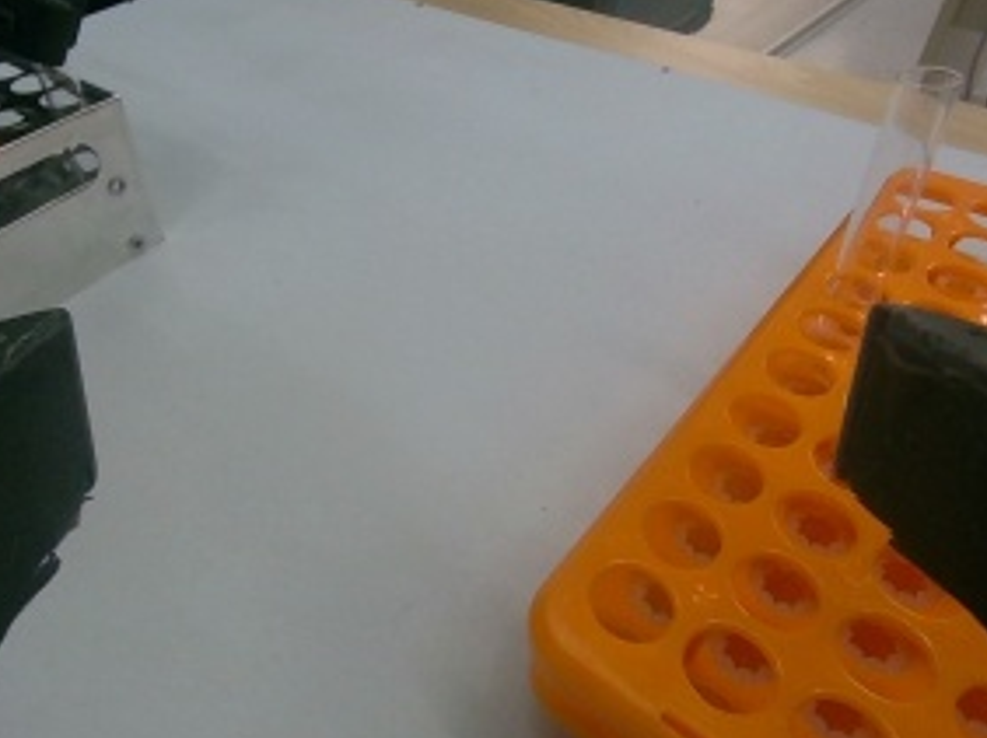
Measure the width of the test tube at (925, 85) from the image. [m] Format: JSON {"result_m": 0.015}
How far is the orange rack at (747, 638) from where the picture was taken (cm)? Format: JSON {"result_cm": 15.9}
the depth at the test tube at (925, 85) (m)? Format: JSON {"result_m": 0.191}
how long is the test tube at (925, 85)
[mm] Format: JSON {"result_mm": 70}
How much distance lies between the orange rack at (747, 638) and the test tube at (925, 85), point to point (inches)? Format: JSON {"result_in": 5.7}
